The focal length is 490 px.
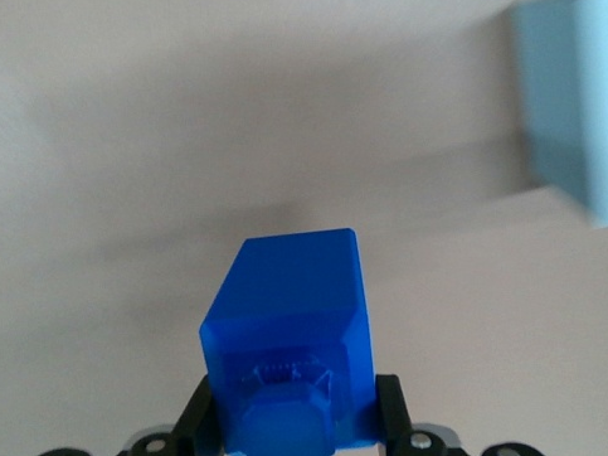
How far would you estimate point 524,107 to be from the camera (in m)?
0.247

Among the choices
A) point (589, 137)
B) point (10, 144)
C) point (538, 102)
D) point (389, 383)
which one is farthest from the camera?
point (10, 144)

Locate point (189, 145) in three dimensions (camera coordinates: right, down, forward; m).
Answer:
(-0.063, -0.046, 0.272)

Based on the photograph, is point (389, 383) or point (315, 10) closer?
point (389, 383)

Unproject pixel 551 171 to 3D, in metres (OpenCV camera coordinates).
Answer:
(0.121, -0.027, 0.228)

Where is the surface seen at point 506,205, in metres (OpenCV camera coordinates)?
(0.116, -0.013, 0.269)

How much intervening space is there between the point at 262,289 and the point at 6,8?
21.8 cm

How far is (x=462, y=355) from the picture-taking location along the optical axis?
30.8cm

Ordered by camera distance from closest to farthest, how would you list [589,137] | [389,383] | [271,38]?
[389,383], [589,137], [271,38]

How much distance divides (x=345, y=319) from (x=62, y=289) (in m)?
0.247

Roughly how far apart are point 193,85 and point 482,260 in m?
0.192

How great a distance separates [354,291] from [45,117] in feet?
0.721

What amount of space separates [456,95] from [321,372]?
0.183 metres

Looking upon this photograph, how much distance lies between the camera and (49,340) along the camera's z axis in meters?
0.328

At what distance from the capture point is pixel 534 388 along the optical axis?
313mm

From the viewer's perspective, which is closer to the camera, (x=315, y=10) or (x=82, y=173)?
(x=315, y=10)

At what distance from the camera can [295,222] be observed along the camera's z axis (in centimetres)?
28.4

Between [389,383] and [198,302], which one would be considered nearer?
[389,383]

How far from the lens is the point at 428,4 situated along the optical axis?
0.235 meters

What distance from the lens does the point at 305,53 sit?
0.249 meters

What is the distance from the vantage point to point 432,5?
23.6 centimetres

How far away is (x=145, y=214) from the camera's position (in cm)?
28.9

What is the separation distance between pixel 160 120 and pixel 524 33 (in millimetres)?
192
